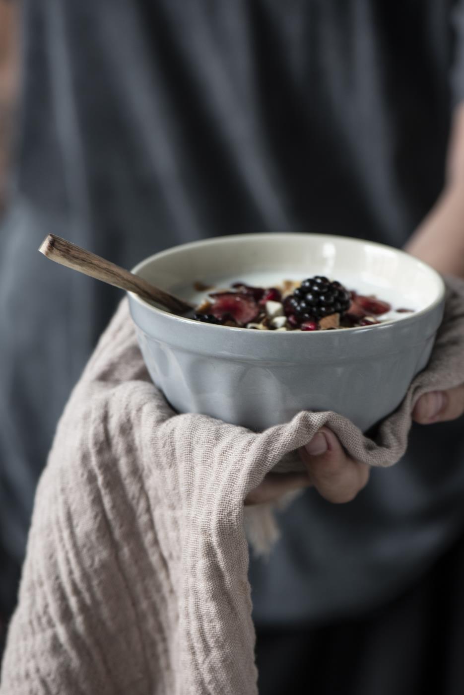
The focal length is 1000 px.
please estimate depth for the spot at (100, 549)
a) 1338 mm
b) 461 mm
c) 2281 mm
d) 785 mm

b)

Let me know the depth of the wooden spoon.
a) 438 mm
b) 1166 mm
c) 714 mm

a)

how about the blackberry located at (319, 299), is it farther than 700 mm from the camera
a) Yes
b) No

b)

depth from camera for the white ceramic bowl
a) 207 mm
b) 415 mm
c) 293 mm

b)

